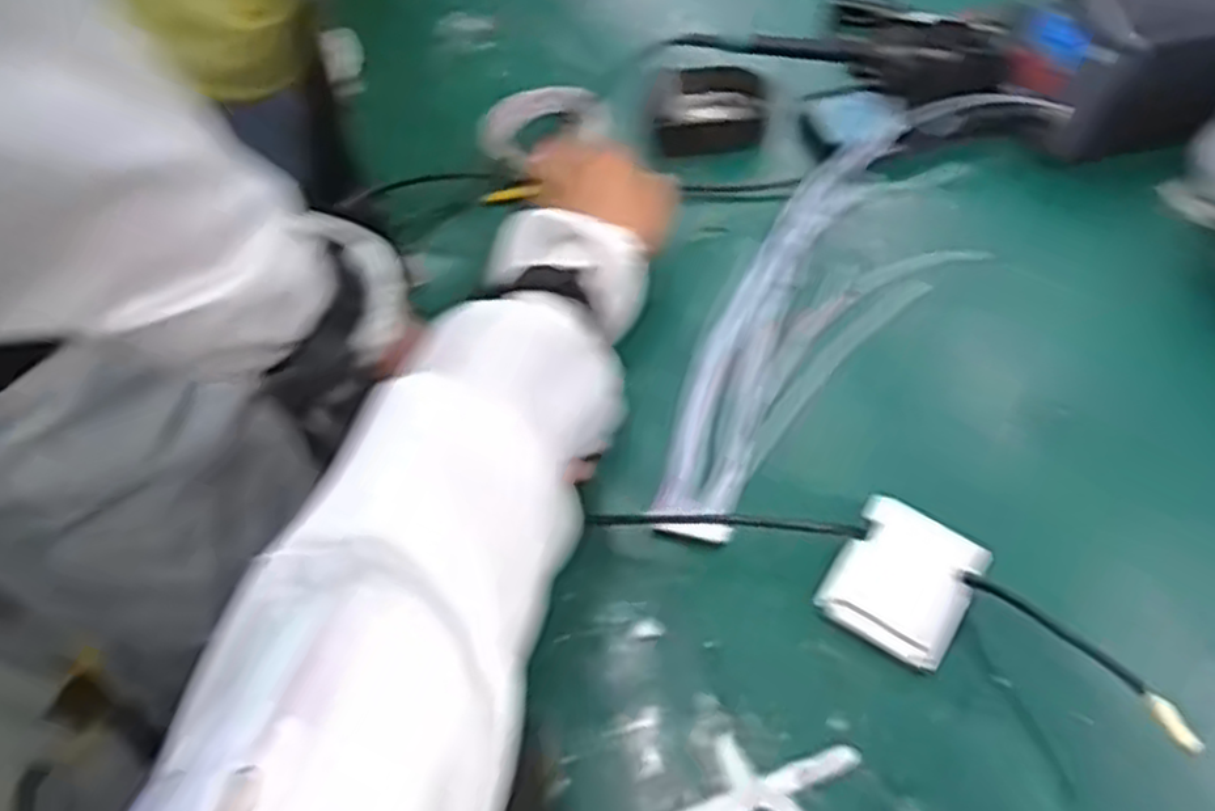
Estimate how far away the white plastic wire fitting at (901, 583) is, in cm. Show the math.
Edge pixels: (841, 549), (963, 618)
Physical span ~ 7.7 cm
Span in pixels = sqrt((963 - 841)**2 + (618 - 549)**2) = 140 px
Focal length ~ 980 px
Depth = focal length * physical span / span in pixels = 980 * 7.7 / 140 = 53.9 cm
